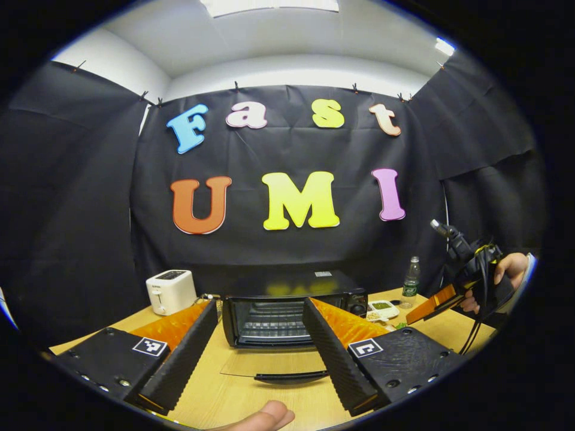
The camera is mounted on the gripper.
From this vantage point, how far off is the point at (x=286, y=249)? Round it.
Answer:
78 cm
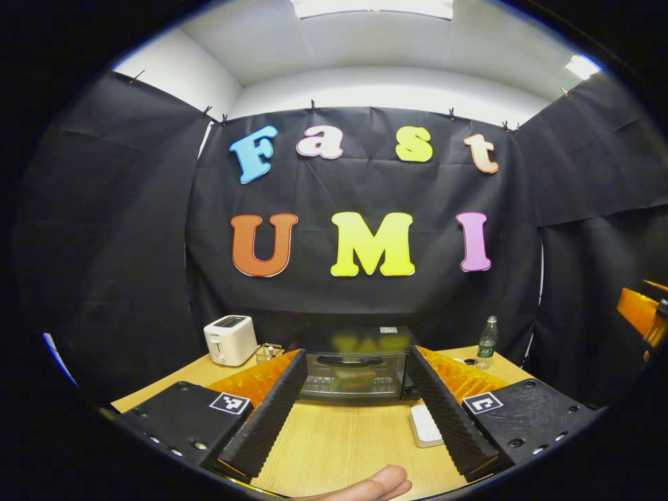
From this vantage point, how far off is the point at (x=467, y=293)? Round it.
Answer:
78 cm
